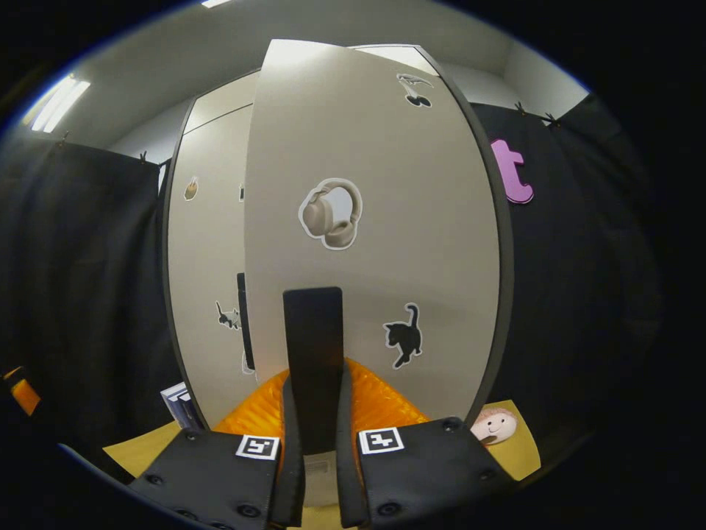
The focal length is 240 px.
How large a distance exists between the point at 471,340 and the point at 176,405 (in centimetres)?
24.2

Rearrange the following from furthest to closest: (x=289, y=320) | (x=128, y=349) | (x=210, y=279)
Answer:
(x=128, y=349), (x=210, y=279), (x=289, y=320)

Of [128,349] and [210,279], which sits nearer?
[210,279]

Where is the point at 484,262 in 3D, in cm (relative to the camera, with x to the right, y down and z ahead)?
(6.5, -0.2, 10.3)

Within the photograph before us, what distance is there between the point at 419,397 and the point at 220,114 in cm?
27.2

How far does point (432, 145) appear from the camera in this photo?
10.6 cm

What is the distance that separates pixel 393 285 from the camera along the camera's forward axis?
0.360 feet

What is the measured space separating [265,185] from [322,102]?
0.069m

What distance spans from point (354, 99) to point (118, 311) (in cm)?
83.7

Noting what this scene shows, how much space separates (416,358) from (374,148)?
0.400 feet

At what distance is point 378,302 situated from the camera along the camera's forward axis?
0.363ft

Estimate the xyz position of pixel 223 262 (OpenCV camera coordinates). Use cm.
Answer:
(-8.1, -0.2, 13.1)

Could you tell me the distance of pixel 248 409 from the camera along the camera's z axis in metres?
0.071

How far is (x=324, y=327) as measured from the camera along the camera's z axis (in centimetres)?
9.9

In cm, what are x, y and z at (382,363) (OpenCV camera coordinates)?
(1.6, 5.7, 11.1)

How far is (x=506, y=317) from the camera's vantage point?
10.1 centimetres

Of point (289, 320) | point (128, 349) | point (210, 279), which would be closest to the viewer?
point (289, 320)

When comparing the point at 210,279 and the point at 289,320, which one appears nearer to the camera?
the point at 289,320

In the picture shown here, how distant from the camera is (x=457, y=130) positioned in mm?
104

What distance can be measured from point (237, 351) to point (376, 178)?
0.468 feet

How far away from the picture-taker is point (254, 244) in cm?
11.3

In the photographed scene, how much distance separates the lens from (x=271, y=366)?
110 millimetres
